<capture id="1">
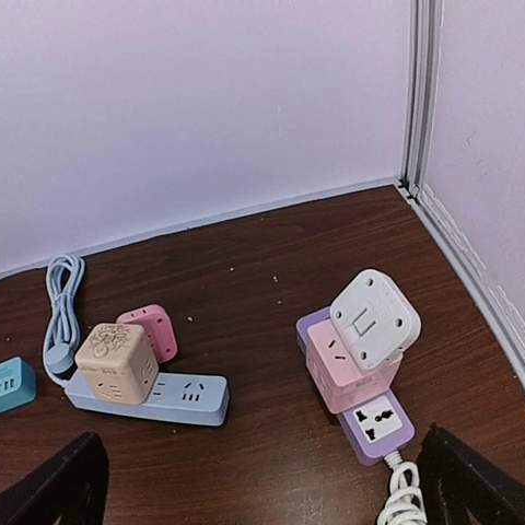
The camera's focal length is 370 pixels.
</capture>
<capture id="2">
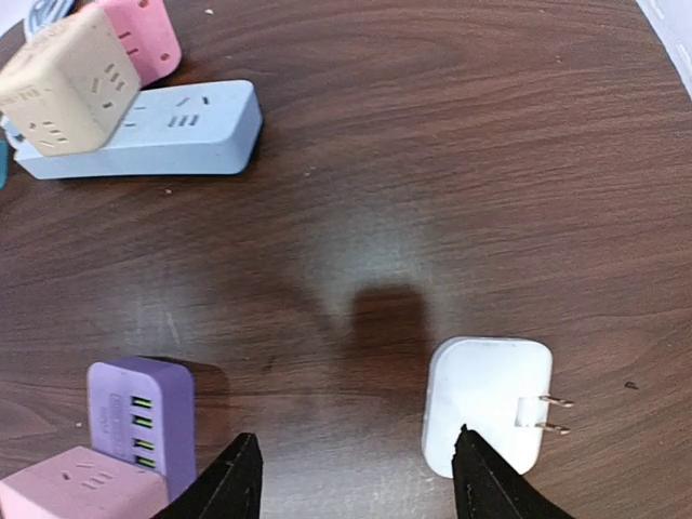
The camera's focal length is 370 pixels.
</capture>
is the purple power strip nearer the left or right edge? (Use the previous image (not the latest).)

right

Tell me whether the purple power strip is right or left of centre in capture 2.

left

